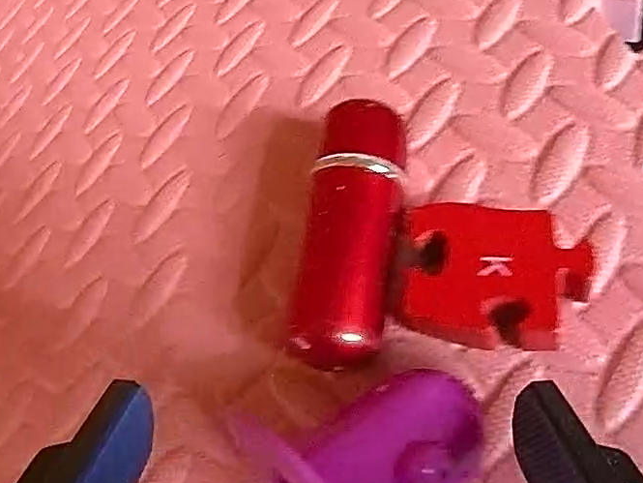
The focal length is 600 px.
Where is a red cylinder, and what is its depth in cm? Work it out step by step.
Location: (350, 223)
Opposite edges: (305, 227), (398, 242)
Size in the image = sqrt((398 - 305)^2 + (242 - 227)^2) = 94 px
Physical size ≈ 2.3 cm
Depth = focal length * physical size / size in the image = 600 * 2.3 / 94 = 14.7 cm
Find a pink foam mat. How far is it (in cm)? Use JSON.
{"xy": [113, 92], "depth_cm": 23.9}
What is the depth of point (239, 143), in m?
0.201
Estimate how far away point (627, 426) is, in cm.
12.2
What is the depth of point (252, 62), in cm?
21.9
